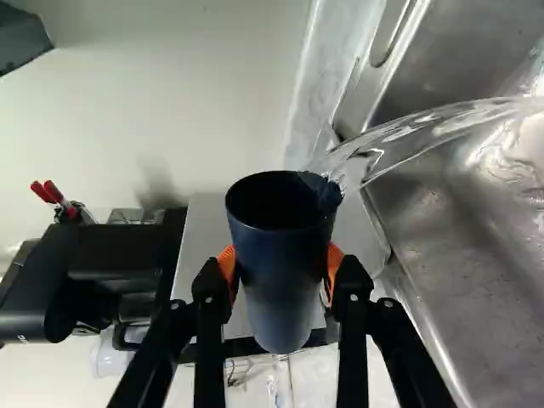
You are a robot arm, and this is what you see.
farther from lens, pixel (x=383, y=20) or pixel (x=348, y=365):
pixel (x=383, y=20)
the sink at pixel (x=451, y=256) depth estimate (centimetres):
26.3
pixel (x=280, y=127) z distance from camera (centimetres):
49.2
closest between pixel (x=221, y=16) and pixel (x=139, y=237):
pixel (x=221, y=16)
